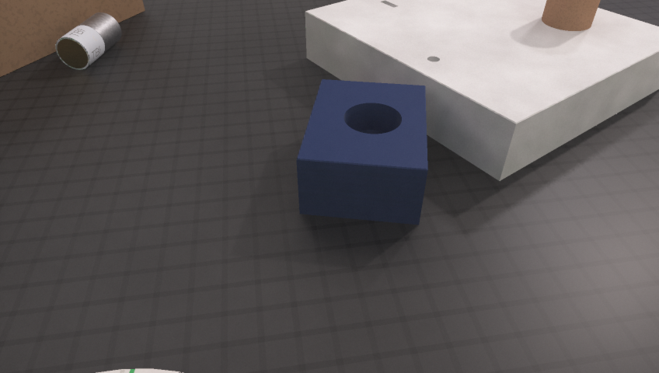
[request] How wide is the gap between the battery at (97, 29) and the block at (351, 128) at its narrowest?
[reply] 19.1 cm
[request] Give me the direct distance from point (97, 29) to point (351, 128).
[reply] 24.6 cm
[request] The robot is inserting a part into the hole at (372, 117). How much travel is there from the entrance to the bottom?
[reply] 1.7 cm
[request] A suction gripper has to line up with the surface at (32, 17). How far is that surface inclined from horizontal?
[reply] 90°
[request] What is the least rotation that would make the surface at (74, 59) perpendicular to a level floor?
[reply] 0°
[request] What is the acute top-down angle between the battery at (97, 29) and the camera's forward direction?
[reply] 9°
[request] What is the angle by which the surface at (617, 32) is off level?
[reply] 0°
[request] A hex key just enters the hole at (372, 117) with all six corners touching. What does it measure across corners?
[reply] 3.0 cm
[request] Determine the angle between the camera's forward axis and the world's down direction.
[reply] 50°
